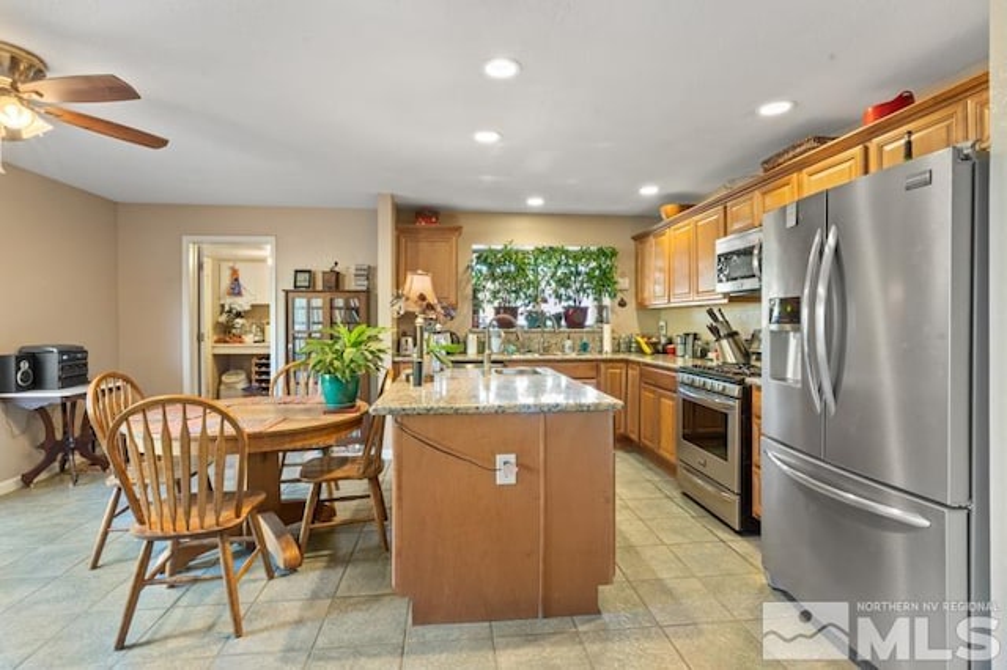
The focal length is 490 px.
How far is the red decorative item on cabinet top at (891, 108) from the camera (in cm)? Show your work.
Edge pixels: (863, 119), (914, 95)
True size: about 26.6 cm
Apparent size = sqrt((914 - 863)^2 + (119 - 95)^2) = 56 px
Depth = focal length * true size / apparent size = 490 * 26.6 / 56 = 232.8 cm
